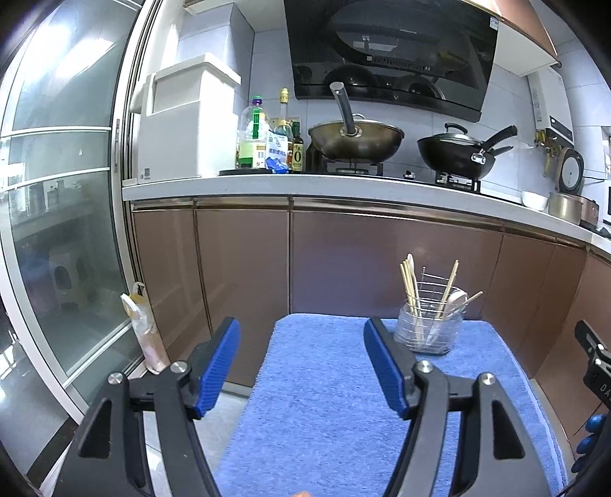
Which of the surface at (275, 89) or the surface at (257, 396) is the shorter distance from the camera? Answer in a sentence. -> The nearer one is the surface at (257, 396).
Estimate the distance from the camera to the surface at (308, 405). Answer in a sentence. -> Its depth is about 13.0 inches.
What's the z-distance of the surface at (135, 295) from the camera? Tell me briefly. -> Maybe 29.8 inches.
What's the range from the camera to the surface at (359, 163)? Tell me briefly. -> Roughly 28.5 inches from the viewpoint.
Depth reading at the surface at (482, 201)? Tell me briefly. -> Roughly 16.6 inches from the viewpoint.
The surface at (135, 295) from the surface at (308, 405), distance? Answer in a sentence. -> They're about 31.8 inches apart.
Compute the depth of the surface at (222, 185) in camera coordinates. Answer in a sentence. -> It's roughly 20.2 inches from the lens.
